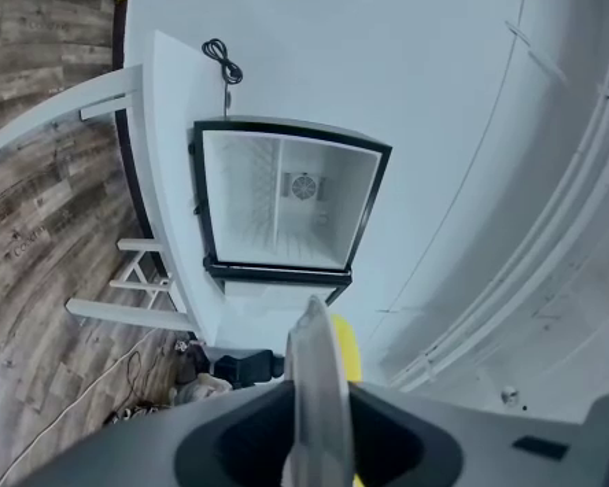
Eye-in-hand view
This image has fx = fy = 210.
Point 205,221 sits 56.2 cm from the camera.
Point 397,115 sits 98.0 cm from the camera.
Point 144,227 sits 122.0 cm from the camera.
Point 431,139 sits 104.1 cm from the camera.
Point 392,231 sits 138.9 cm from the camera.
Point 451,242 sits 146.7 cm from the camera.
